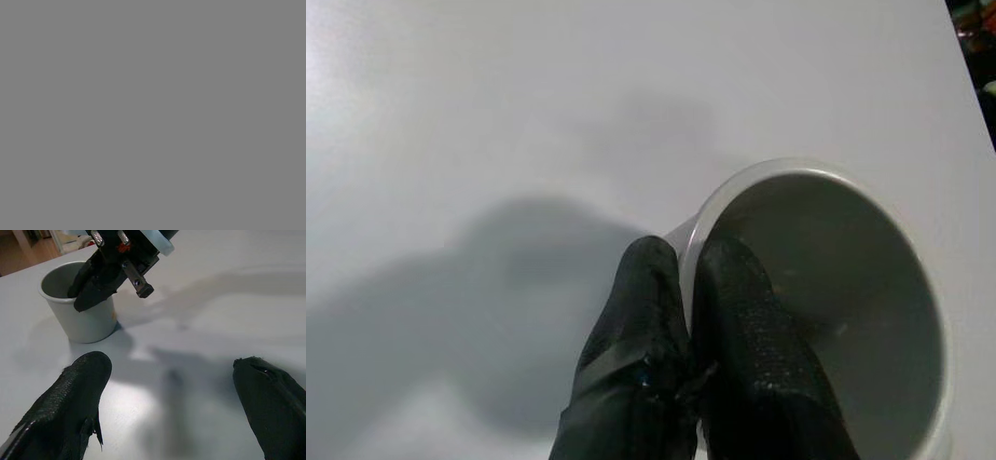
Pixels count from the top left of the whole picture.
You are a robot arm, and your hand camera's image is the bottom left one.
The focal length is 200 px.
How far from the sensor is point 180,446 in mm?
190

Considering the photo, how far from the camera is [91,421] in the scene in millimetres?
68

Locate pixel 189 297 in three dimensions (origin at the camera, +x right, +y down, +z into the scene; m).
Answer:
(0.059, -0.083, 0.335)

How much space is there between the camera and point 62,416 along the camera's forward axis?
2.36 inches

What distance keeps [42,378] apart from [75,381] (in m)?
0.21

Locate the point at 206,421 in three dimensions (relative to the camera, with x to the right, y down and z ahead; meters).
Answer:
(0.053, 0.079, 0.204)

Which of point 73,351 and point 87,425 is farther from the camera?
point 73,351

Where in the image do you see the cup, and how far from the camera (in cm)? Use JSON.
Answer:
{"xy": [91, 325], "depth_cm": 24.9}

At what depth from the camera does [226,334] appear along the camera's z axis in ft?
0.91

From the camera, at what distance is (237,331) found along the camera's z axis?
282mm

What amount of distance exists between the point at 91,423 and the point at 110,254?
5.81 inches

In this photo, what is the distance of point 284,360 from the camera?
0.25 meters

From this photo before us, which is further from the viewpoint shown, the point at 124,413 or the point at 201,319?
the point at 201,319

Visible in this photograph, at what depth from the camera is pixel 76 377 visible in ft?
0.21

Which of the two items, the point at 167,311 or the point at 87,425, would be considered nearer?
the point at 87,425

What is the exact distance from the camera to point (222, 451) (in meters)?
0.19

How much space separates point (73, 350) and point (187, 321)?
0.556 ft

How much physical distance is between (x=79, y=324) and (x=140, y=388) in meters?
0.11
